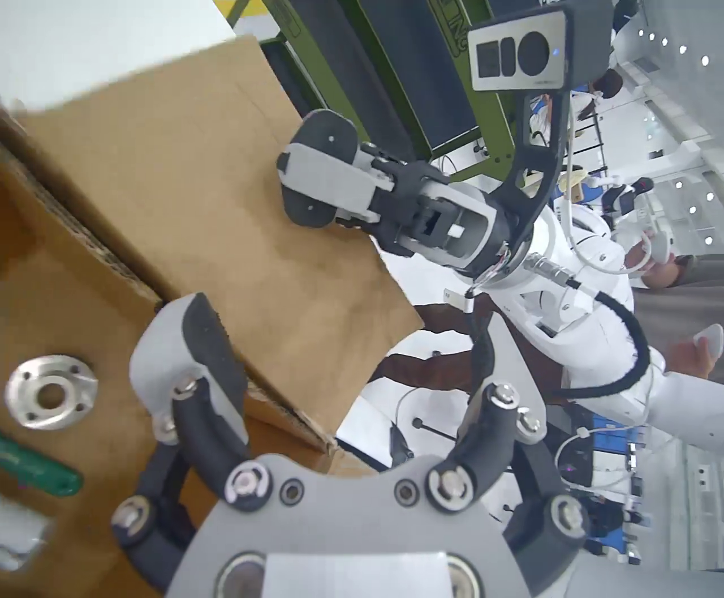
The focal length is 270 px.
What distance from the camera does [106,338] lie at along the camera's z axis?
220mm

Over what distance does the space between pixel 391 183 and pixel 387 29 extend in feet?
3.642

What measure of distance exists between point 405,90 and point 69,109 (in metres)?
1.132

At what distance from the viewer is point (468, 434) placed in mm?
72

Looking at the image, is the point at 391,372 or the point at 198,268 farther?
the point at 391,372

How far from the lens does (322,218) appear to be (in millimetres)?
154

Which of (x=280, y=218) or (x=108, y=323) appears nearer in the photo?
(x=280, y=218)

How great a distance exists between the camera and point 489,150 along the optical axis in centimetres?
62.4

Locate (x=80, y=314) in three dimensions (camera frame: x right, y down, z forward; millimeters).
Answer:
(-225, 9, 211)

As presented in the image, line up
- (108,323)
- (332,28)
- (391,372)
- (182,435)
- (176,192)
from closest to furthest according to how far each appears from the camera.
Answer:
1. (182,435)
2. (176,192)
3. (108,323)
4. (332,28)
5. (391,372)

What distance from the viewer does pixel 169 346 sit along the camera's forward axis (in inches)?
3.28

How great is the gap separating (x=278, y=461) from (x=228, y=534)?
0.016 metres

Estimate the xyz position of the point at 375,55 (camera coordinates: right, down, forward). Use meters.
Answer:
(0.081, -0.824, 0.857)

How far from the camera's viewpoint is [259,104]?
0.135 m

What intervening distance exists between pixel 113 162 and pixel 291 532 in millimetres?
147

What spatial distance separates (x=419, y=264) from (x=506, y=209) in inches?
66.02

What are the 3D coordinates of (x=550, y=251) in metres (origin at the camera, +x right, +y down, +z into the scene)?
(0.140, -0.036, 0.185)

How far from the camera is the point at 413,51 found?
887 millimetres

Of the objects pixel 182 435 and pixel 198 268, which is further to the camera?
pixel 198 268

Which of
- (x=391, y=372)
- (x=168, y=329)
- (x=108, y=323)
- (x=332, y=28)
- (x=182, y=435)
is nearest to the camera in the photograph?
(x=182, y=435)

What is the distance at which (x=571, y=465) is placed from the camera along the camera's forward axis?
4.701ft

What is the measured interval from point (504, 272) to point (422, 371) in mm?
1003

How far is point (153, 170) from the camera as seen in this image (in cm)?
11.5
